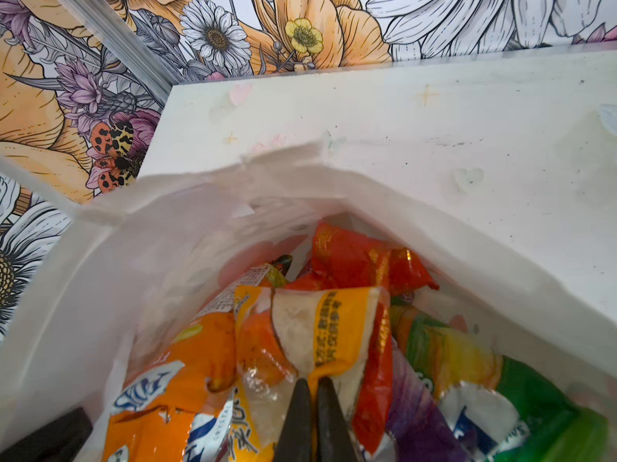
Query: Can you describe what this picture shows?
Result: A dark gripper reaches into an open white bag filled with colorful shiny snack or candy packets, with a white surface and floral-patterned paper behind it.
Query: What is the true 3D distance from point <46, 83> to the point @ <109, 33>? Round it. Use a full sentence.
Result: A straight line from point <46, 83> to the point @ <109, 33> would be 15 centimeters long.
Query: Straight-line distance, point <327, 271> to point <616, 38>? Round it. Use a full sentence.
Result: A straight line from point <327, 271> to point <616, 38> would be 49 centimeters long.
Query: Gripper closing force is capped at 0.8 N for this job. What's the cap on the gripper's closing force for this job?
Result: 0.8 N
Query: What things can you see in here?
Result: White bag, colorful packets, dark gripper, white surface, floral pattern
